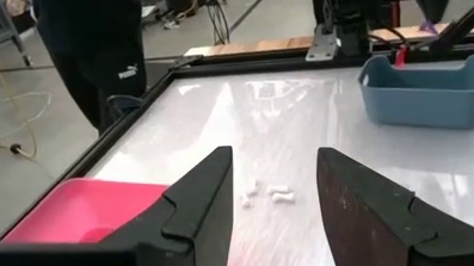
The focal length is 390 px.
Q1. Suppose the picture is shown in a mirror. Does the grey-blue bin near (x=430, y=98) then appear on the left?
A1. Yes.

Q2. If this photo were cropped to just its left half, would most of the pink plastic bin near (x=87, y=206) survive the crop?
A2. Yes.

